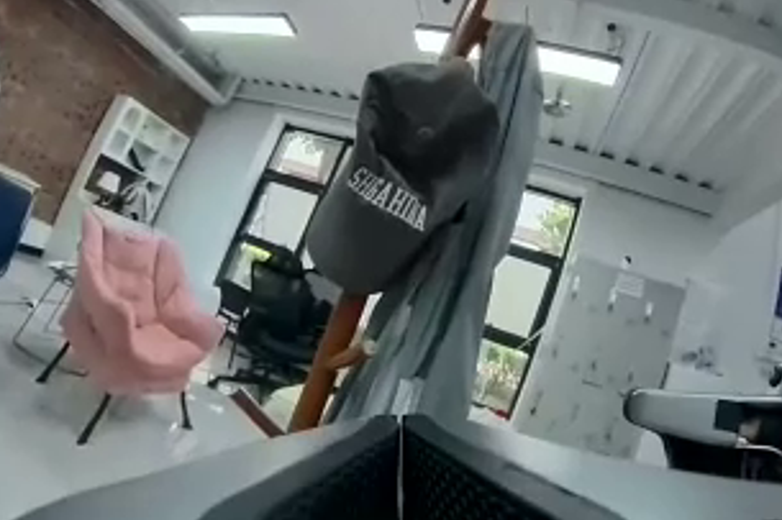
Question: What depth does the camera see the dark grey cap located at 426,126 at in meters?
Answer: 0.370 m

Question: Need to know how long the dark grey cap located at 426,126 is before moving on. (Unit: meters)
Answer: 0.258 m

Question: I'd like the distance from the camera to the pink armchair located at 129,336. (Unit: meters)
Answer: 1.294 m

